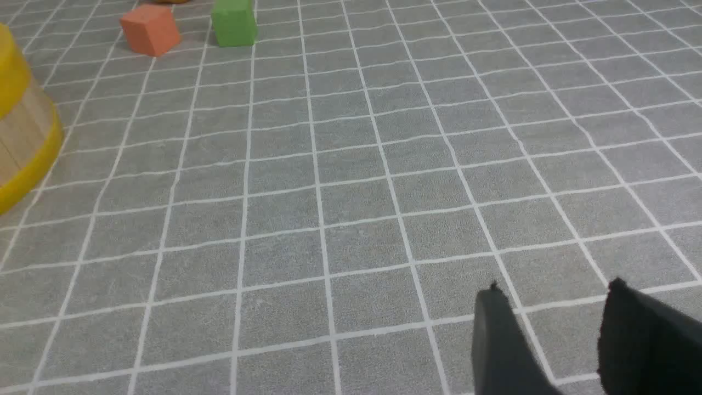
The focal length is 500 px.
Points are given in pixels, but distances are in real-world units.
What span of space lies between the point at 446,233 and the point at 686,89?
0.246m

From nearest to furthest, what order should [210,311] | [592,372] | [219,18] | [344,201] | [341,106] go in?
[592,372]
[210,311]
[344,201]
[341,106]
[219,18]

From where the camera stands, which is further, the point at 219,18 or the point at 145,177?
the point at 219,18

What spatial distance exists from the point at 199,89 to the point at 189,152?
0.092m

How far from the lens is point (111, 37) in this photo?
53.3 cm

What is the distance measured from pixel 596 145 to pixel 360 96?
184mm

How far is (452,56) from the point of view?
1.483 ft

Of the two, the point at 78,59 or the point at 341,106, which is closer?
the point at 341,106

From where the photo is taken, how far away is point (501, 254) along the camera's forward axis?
28.4 centimetres

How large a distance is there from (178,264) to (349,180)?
0.122 m

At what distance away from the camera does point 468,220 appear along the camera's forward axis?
11.99 inches

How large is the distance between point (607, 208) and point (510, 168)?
6.4 cm

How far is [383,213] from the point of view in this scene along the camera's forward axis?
315 mm

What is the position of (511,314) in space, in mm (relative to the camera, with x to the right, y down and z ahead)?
(34, 24, 107)

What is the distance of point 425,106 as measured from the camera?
15.69 inches

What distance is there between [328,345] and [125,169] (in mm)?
217

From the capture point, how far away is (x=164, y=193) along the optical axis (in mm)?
345

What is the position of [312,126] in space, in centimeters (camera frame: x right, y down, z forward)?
(-3.1, -5.9, 39.1)

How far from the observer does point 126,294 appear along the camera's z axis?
0.929 ft

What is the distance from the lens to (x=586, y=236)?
0.289 metres

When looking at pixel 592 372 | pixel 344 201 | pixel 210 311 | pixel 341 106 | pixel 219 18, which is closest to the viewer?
pixel 592 372

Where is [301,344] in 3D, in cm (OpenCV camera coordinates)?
(-2.5, 7.2, 25.2)

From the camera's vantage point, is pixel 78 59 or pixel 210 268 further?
pixel 78 59
